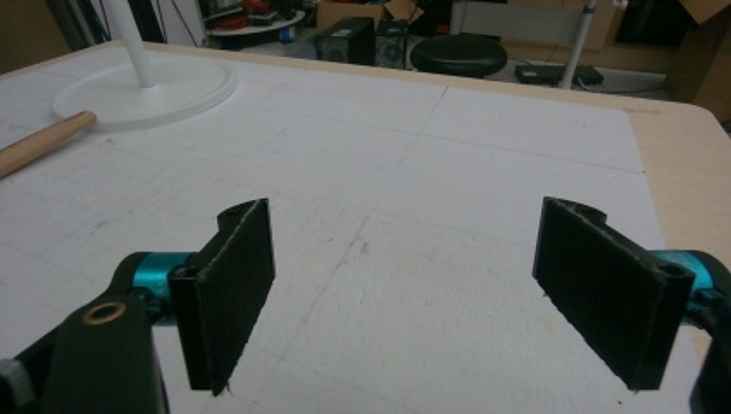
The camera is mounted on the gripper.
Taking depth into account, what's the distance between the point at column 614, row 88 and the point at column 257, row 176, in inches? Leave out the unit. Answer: 92.4
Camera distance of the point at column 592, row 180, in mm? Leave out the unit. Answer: 307
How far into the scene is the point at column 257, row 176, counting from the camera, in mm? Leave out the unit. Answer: 323
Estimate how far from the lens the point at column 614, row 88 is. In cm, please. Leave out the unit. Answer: 204.8
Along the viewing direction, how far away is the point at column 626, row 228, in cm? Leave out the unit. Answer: 26.2
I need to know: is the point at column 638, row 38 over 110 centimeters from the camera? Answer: yes
